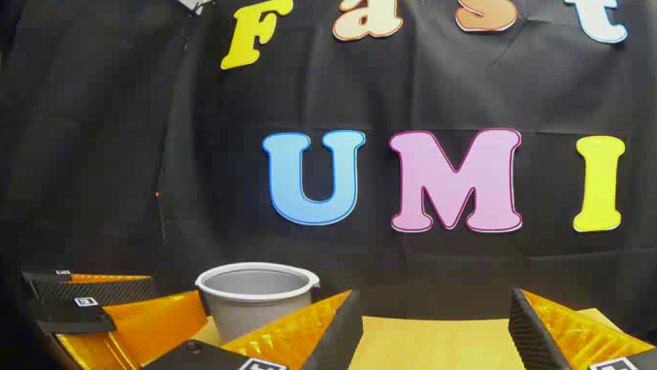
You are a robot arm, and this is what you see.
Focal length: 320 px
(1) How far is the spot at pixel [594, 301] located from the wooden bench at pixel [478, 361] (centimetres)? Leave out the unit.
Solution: 47.2
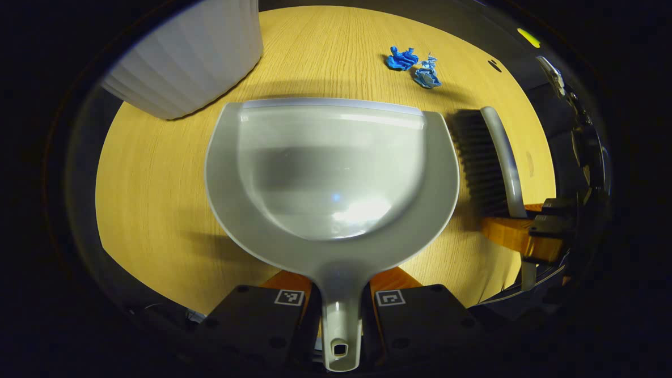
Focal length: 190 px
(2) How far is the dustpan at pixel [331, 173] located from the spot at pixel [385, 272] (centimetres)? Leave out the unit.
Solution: 9.8
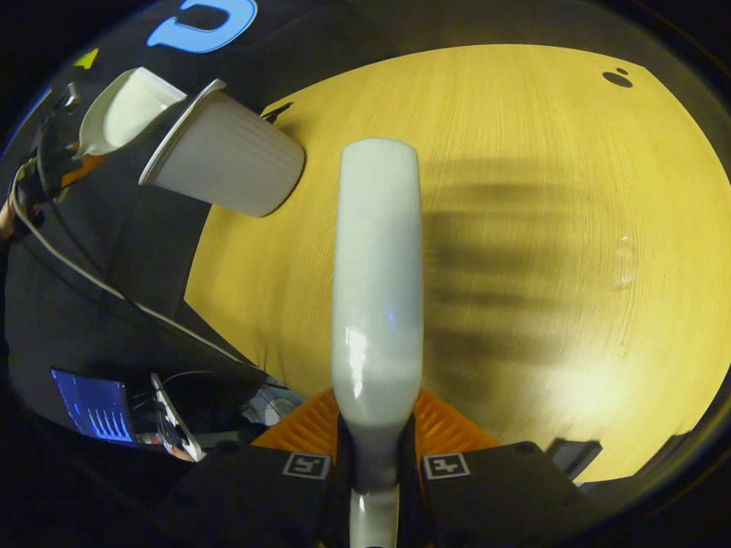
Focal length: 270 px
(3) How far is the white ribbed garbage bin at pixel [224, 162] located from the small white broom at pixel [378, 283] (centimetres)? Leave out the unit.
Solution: 30.7
